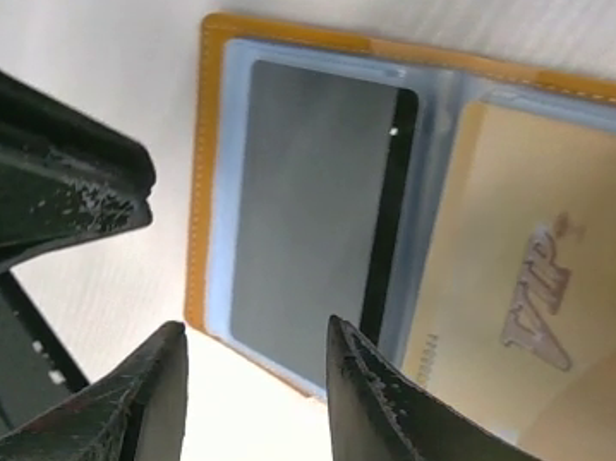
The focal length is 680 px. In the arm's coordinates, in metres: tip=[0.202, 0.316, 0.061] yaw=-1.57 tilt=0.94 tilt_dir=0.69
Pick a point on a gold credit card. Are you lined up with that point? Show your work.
Gold credit card: at (577, 237)
Going straight down, the gripper lands at: (356, 298)
Offset right in the image ~ 0.055 m
Offset up in the image ~ 0.024 m
Image right, in the arm's axes = (cos(yaw), sin(yaw)) = (cos(-1.57), sin(-1.57)) = (0.001, -1.000)
Image up, in the arm's axes = (-sin(yaw), cos(yaw)) = (1.000, 0.001)
Move = offset right * image right + offset up * image up = 0.055 * (0.001, -1.000) + 0.024 * (1.000, 0.001) = (0.024, -0.055) m
Target = tip + move = (0.202, 0.316) + (0.024, -0.055) = (0.226, 0.261) m
Length of the move = sqrt(0.024**2 + (-0.055)**2) = 0.060 m
Lined up (within 0.02 m)? 0.060 >= 0.02, so no
